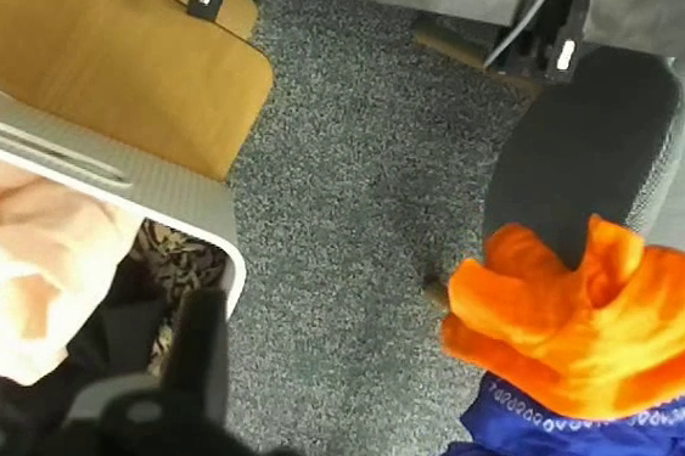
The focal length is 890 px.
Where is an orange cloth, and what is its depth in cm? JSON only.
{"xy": [587, 335], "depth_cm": 61.2}
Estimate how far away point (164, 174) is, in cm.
64.7
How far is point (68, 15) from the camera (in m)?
0.685
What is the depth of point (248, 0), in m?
1.334
